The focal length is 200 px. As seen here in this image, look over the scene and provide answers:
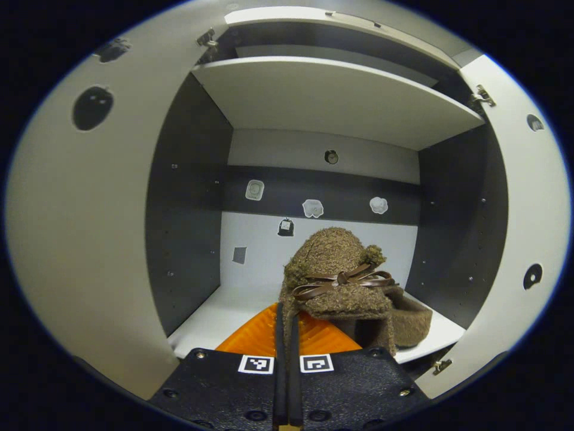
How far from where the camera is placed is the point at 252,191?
409 mm

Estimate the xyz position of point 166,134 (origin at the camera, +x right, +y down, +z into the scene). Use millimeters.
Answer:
(-136, -104, 167)

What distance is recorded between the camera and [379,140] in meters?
0.39

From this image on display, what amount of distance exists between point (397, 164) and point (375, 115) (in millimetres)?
169

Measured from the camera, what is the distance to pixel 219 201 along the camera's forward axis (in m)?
0.39

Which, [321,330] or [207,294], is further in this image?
[207,294]

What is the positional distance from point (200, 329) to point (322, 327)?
24.1 cm

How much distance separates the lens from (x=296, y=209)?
1.352 ft

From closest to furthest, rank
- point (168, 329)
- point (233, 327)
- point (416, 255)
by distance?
1. point (168, 329)
2. point (233, 327)
3. point (416, 255)

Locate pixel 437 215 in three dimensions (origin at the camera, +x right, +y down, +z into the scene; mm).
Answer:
(338, -1, 333)

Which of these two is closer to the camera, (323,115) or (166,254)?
(166,254)

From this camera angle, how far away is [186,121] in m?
0.20

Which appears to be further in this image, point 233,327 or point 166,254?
point 233,327

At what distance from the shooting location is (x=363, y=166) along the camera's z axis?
0.40m

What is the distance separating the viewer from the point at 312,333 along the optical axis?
9.0 cm

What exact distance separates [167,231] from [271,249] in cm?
25.2

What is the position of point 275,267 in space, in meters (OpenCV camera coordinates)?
(-0.025, 0.134, 0.421)

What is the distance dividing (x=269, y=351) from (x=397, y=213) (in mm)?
444

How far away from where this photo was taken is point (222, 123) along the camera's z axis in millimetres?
330

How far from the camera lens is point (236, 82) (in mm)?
223

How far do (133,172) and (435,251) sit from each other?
1.714 feet

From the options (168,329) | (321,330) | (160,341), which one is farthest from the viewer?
(168,329)

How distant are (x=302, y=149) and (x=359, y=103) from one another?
0.18m
